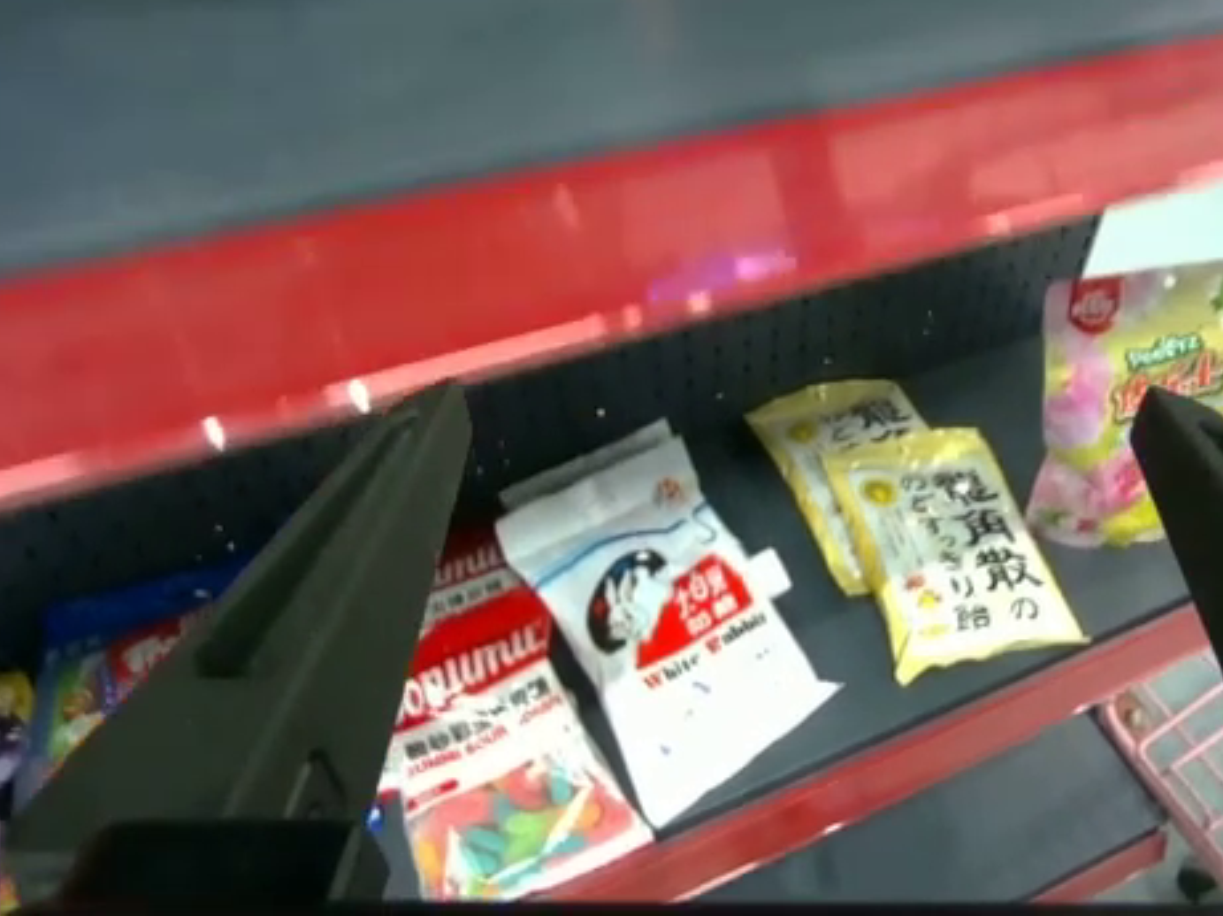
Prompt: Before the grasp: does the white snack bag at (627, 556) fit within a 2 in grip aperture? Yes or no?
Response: no

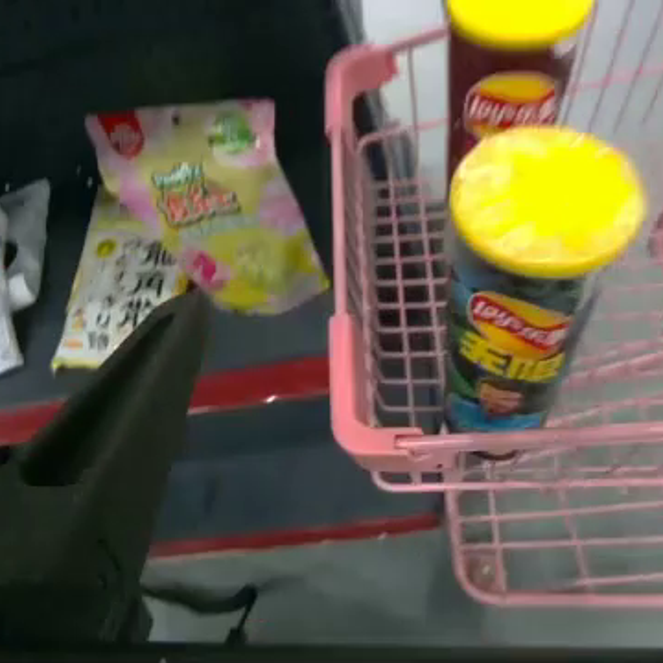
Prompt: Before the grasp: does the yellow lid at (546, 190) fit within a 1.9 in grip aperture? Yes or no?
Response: no

